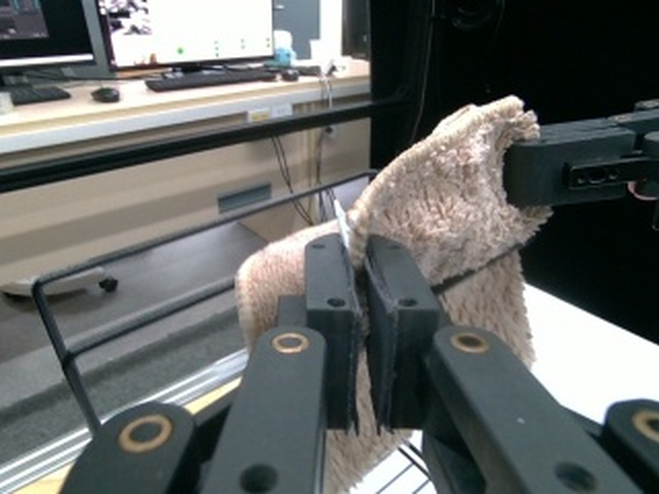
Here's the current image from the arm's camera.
Compute the norm of the vector from the towel @ [456, 217] to point [89, 106]. Measure in centimetres. 131.9
What depth does the camera see point [332, 21] at (centimetres)? 236.2
Give me the depth of point [439, 346]. Measure in centimetres. 7.1
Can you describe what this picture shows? Black robot grippers hold a fluffy beige cloth by a black metal rack, with a desk, monitors and keyboards in the background.
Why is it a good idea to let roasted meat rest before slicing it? Resting helps the meat keep more of its juices when it is cut.
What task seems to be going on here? Handling a cloth, perhaps hanging it on a rack
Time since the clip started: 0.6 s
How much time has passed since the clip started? 0.6 s
Please tell me the depth of the towel @ [456, 217] as seen from the camera. Measure in centimetres. 14.7
